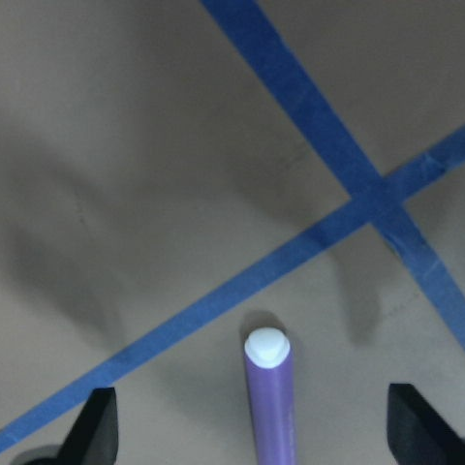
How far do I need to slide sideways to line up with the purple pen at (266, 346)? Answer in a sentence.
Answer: Centering the tool tip on the purple pen at (266, 346) calls for a sideways translation of 5 mm right.
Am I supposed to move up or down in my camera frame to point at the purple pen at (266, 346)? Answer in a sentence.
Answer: In the wrist camera frame, the gripper points at the purple pen at (266, 346) by going up.
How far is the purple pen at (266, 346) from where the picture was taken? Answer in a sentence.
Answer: The purple pen at (266, 346) appears at a camera distance of 149 mm.
